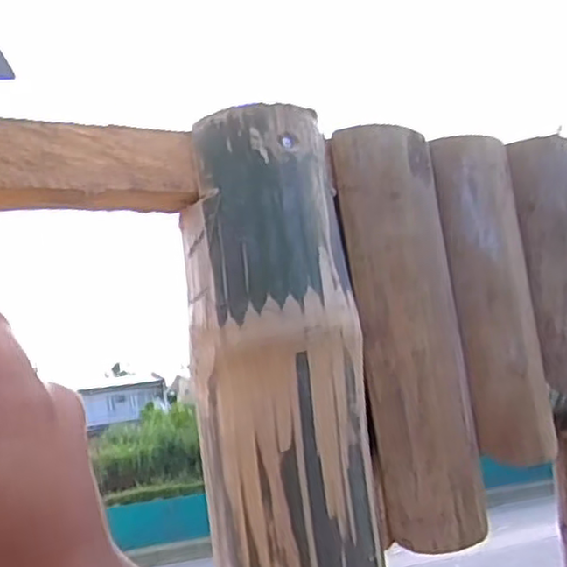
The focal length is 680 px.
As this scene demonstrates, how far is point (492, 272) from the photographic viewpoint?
1.574ft

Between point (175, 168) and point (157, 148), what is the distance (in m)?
0.015

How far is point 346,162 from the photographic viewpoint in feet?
1.492

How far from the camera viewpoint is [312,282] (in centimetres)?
39.1

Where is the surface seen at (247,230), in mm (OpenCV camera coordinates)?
(-21, -29, 392)

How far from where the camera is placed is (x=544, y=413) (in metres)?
0.475

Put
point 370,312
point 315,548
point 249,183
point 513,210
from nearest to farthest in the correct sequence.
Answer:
point 315,548 < point 249,183 < point 370,312 < point 513,210

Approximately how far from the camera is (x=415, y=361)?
1.424 ft

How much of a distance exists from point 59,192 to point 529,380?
0.334 metres

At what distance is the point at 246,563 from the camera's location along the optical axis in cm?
36.0

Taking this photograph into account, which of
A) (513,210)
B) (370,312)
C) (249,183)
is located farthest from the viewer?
(513,210)

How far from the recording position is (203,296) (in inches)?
15.94

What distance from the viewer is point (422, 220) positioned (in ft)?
1.529

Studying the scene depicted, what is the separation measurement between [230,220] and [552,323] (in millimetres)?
260

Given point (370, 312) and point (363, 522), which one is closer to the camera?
point (363, 522)

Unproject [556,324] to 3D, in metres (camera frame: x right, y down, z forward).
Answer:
(0.199, 0.032, 0.507)

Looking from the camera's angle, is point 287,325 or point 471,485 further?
point 471,485

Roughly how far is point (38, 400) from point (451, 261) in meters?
0.324

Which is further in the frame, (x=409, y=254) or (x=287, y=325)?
(x=409, y=254)

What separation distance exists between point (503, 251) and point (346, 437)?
191 millimetres

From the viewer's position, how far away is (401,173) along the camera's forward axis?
46.1cm

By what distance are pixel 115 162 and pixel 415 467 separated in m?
0.257

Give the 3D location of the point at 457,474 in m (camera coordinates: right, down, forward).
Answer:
(0.112, 0.123, 0.429)
